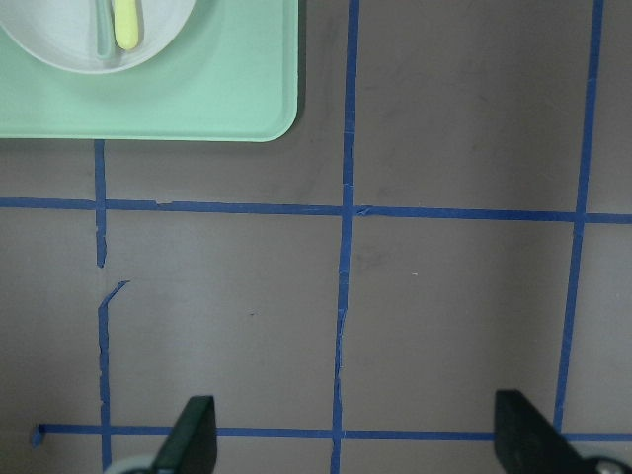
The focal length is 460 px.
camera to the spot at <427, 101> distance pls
44.8 cm
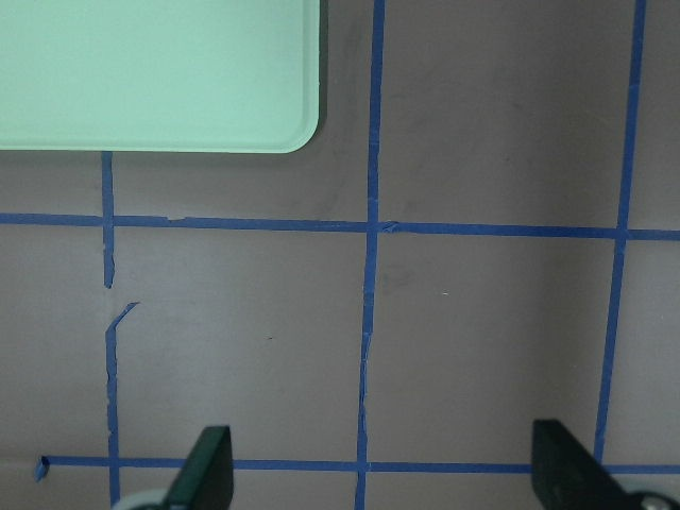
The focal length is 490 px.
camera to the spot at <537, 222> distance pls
46.7 cm
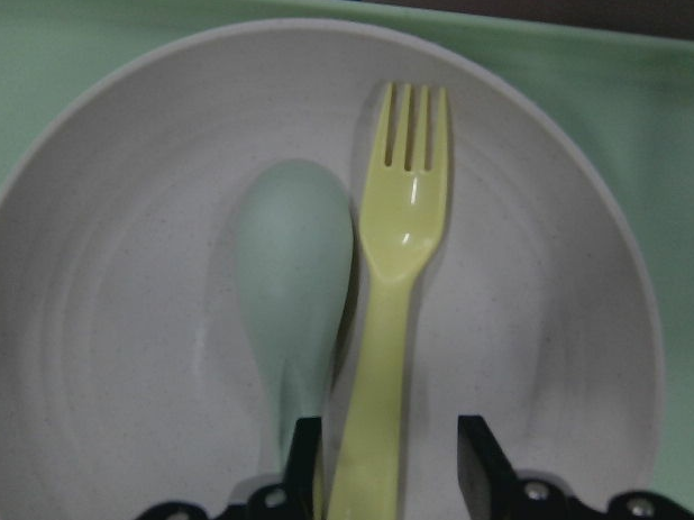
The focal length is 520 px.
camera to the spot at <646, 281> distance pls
13.6 cm
